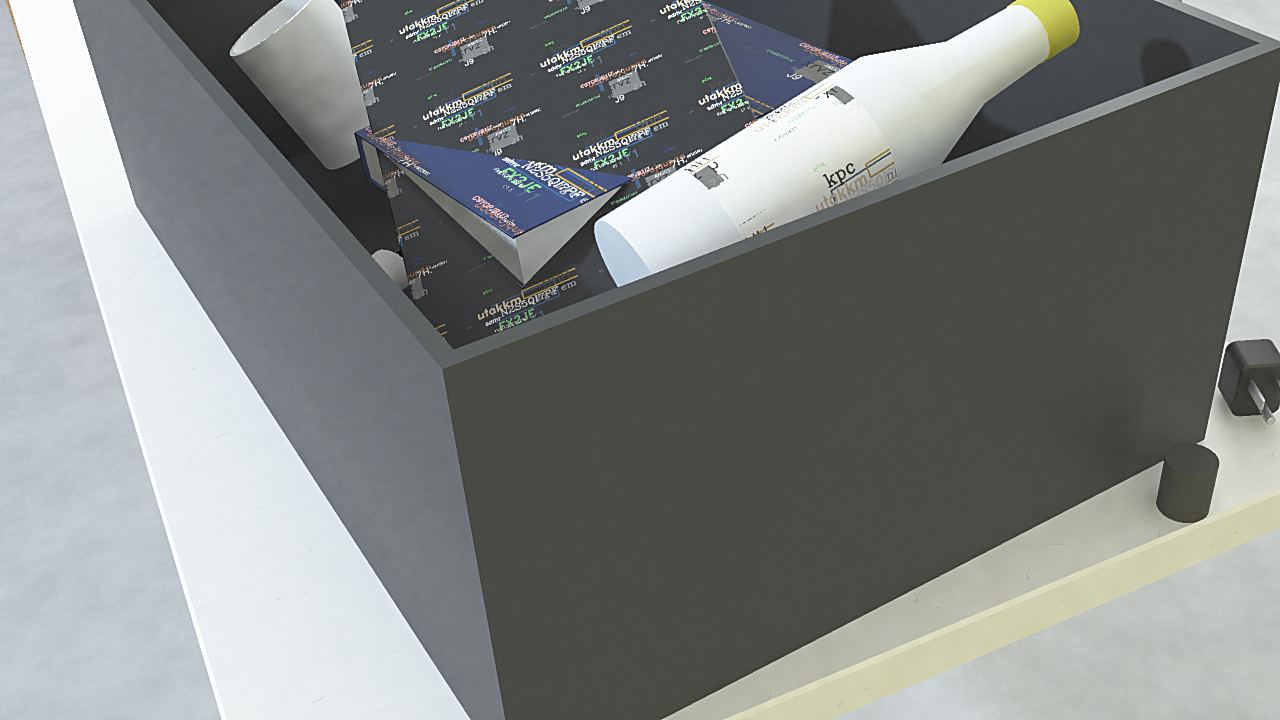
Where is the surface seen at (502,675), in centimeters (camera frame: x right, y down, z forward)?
(-5.3, 12.2, 56.8)

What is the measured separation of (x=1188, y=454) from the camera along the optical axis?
70.7cm

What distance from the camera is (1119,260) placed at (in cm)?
64.5

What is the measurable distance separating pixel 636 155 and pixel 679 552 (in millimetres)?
202

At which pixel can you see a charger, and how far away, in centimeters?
(1251, 378), 75.8 centimeters

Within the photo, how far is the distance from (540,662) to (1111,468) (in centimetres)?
31.8

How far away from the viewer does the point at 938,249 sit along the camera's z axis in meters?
0.58

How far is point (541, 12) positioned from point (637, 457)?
0.995 feet

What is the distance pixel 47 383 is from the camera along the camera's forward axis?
1.93 meters

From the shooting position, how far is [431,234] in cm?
70.4

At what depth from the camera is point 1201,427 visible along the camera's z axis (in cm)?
75.3

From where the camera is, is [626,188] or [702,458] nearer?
[702,458]

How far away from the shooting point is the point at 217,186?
72.3cm

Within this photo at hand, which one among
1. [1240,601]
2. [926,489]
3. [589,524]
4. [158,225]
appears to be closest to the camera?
[589,524]

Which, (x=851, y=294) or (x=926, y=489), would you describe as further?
(x=926, y=489)

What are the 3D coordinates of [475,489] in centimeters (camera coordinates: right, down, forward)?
(-5.8, 4.5, 51.3)

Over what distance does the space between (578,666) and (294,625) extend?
17.5cm

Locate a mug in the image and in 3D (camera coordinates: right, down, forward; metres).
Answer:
(308,75), at (-0.205, -0.176, 0.907)

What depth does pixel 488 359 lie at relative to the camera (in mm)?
487
